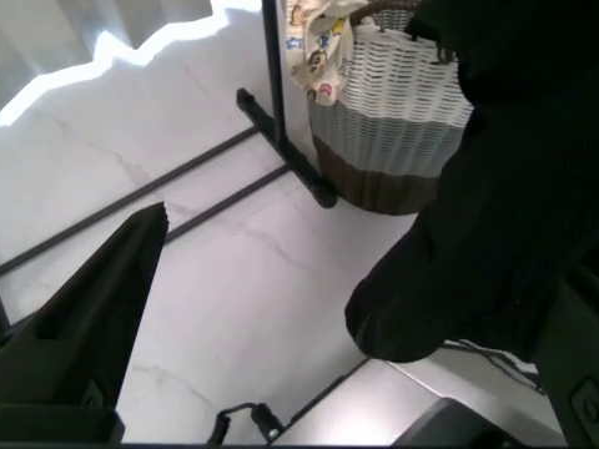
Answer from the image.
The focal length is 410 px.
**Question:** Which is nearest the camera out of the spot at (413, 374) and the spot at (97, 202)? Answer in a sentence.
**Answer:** Between the spot at (97, 202) and the spot at (413, 374), the nearer to the camera turns out to be the spot at (413, 374).

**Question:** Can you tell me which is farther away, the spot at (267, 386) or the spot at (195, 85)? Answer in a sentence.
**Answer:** Between the spot at (267, 386) and the spot at (195, 85), the more distant from the lens is the spot at (195, 85).

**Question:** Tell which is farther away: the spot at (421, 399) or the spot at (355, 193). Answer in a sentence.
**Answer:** Of the pair the spot at (421, 399) and the spot at (355, 193), the one farther out is the spot at (355, 193).

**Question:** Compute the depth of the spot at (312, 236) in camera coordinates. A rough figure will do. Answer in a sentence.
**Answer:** The spot at (312, 236) is at a depth of 35 inches.

